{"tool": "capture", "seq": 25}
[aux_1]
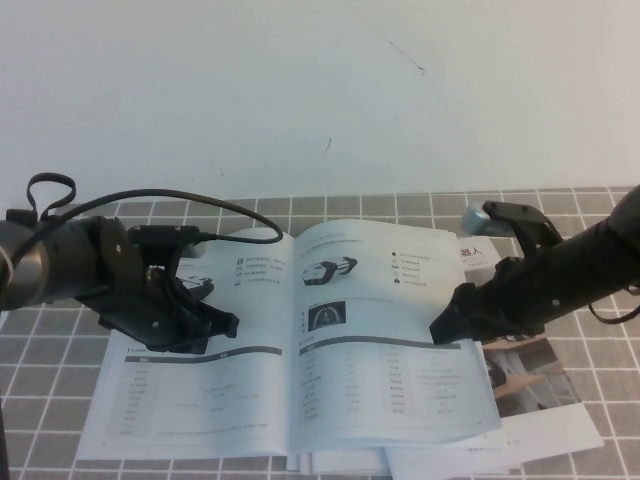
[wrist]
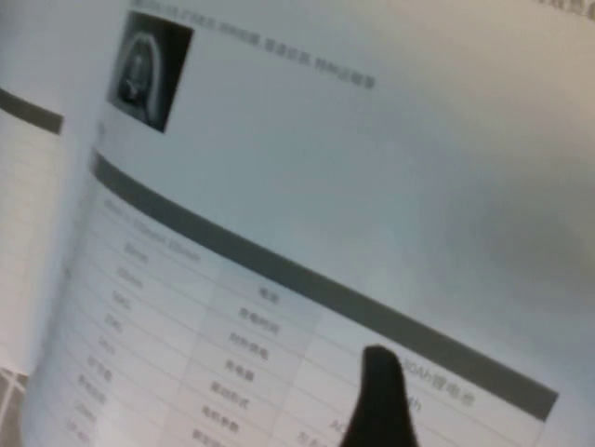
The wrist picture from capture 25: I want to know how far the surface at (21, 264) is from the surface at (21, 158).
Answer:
4.4 cm
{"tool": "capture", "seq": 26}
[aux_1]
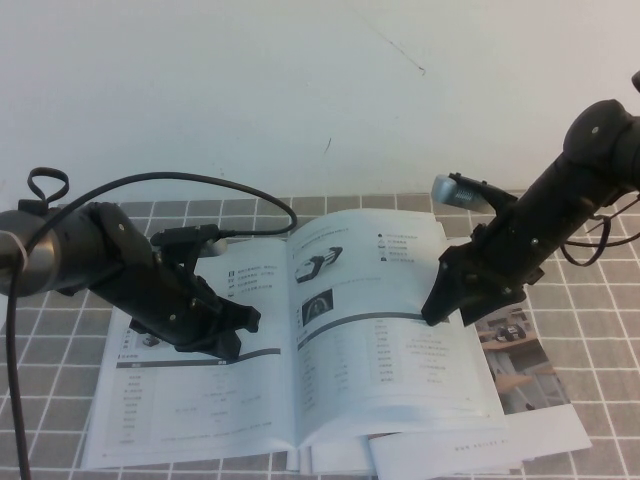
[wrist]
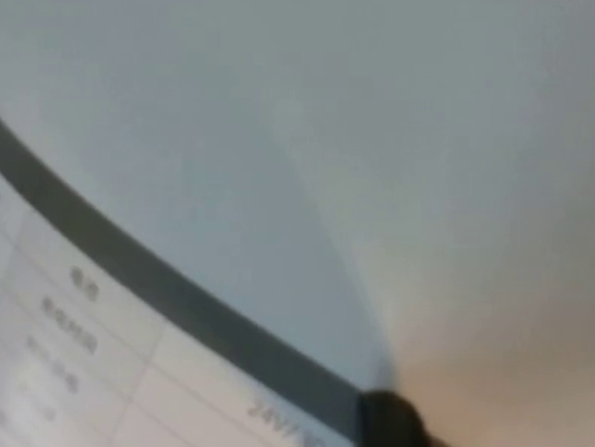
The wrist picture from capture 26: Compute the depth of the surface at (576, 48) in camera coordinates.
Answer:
10.6 cm
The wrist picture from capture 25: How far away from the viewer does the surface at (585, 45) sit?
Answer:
14.2 cm
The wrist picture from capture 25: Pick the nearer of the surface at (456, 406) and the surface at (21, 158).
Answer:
the surface at (456, 406)
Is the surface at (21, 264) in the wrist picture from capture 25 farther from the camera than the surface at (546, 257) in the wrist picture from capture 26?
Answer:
yes
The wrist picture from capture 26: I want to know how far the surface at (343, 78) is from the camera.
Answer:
12.0 cm
